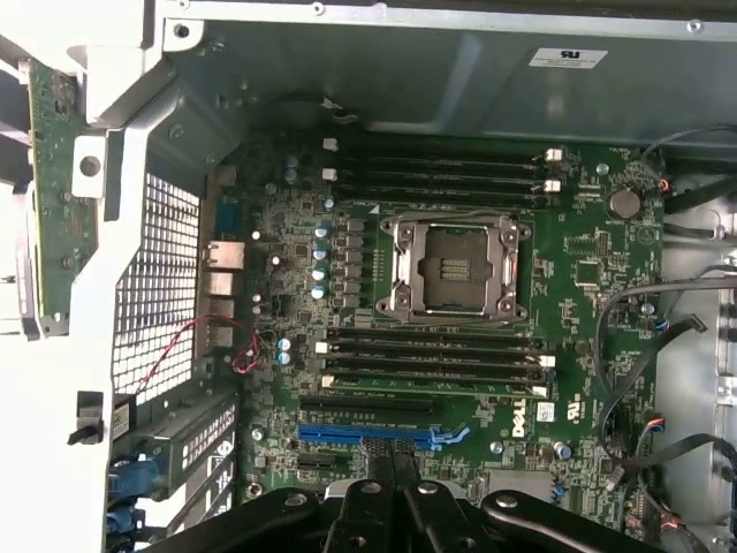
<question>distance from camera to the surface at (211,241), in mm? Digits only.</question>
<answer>289</answer>
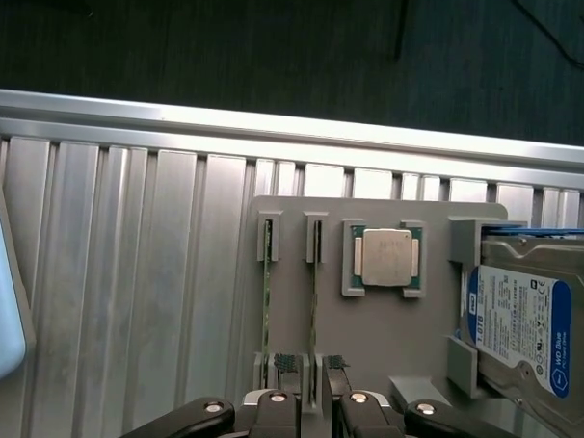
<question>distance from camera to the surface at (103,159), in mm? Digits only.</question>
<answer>308</answer>
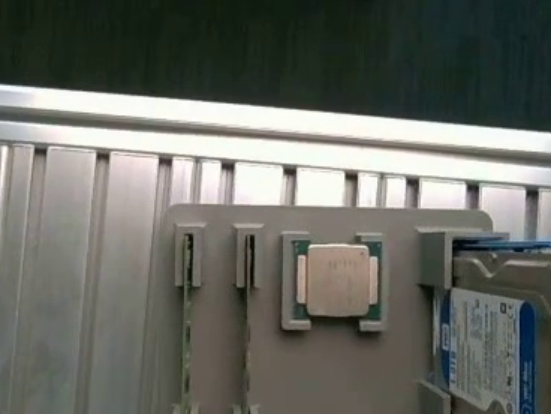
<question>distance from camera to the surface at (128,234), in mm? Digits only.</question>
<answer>368</answer>
